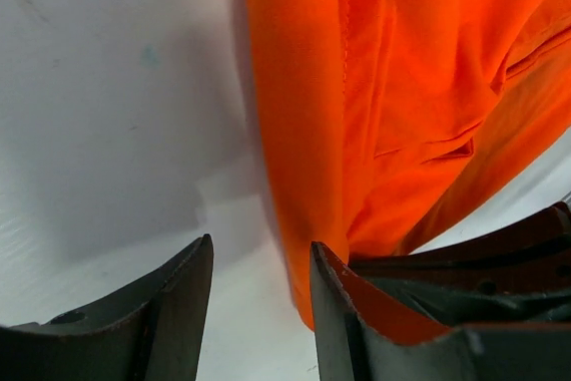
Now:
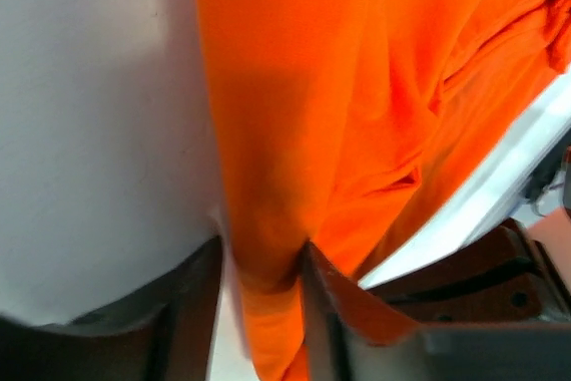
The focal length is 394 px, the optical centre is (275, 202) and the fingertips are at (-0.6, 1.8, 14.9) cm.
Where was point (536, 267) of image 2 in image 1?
out of view
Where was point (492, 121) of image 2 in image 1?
[549, 119]
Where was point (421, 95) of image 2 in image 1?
[484, 74]
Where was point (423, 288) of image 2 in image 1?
[469, 257]
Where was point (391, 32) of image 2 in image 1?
[460, 17]
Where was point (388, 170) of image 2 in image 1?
[446, 139]
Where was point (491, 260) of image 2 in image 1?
[539, 235]
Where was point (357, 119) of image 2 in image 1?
[421, 90]
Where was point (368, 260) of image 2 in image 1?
[418, 233]
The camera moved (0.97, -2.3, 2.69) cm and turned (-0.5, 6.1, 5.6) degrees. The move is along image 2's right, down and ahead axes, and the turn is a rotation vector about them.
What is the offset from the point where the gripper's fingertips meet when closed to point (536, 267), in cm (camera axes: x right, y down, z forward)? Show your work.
Same point in image 1: out of view, so can't triangulate
Depth by eye ≈ 17.4 cm
Right of the camera ≈ 11.7 cm
Down from the camera ≈ 2.9 cm
Offset = (right, down, depth) - fingertips = (11.7, 2.9, 17.4) - (-0.6, 1.8, 14.9) = (12.3, 1.1, 2.5) cm
Would closing now pinch that exact spot? no
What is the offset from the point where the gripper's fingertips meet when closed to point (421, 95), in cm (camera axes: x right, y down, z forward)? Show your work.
Same point in image 1: (484, 74)
Lens distortion: small
Corrected for the turn = (484, 74) rotated by (0.5, -6.1, -5.6) degrees = (421, 59)
Parallax in y = 59 - 95 = -36 px
Pixels from centre = 59 - 202 = -143 px
Depth = (focal length * move down - pixels from centre * move ahead) / parallax = (394 * (-2.3) - (-143) * 2.69) / (-36) = (-906.2 - (-384.67)) / (-36) = -521.53 / (-36) = 14.5 cm
Right of the camera = (x - centre x) * depth / focal length = (421 - 275) * 14.5 / 394 = 5.4 cm
Down from the camera = (y - centre y) * depth / focal length = (95 - 202) * 14.5 / 394 = -3.9 cm
Offset = (right, down, depth) - fingertips = (5.4, -3.9, 14.5) - (-0.6, 1.8, 14.9) = (6.0, -5.7, -0.4) cm
Would closing now pinch that exact spot? no
